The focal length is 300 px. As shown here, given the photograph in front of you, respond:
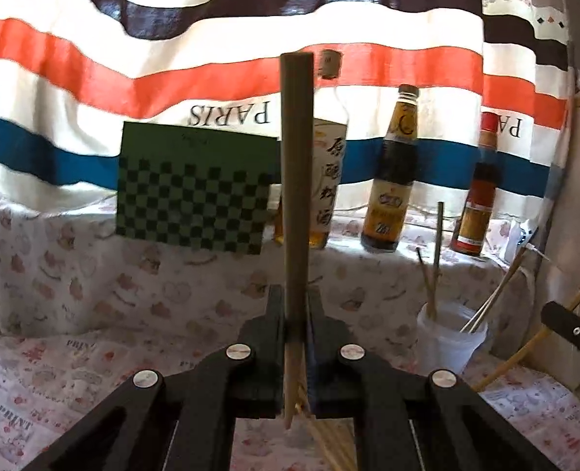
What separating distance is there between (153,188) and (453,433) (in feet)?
1.069

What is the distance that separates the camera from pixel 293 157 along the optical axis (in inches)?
2.56

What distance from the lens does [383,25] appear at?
0.341m

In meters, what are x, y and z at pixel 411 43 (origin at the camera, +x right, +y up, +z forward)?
(0.186, 0.289, 0.360)

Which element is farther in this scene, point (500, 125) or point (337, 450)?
point (500, 125)

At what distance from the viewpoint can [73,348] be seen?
306 mm

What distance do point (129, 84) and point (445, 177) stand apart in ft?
1.530

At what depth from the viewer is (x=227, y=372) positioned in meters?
0.067

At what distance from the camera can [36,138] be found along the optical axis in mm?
286

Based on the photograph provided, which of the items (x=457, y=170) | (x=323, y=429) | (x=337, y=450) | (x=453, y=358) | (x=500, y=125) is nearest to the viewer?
(x=337, y=450)

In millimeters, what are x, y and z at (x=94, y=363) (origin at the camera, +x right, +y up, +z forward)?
(-231, -158, 279)

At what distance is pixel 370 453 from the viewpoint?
44 millimetres

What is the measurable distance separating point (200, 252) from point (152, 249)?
2.38 inches

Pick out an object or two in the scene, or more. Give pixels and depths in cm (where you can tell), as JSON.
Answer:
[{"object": "tablecloth", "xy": [47, 378]}, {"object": "chopstick", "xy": [295, 202], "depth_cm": 7.2}]

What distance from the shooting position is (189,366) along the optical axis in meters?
0.329

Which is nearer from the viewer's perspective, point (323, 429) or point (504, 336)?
point (323, 429)

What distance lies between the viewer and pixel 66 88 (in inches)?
10.75

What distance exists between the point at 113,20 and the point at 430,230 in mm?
643
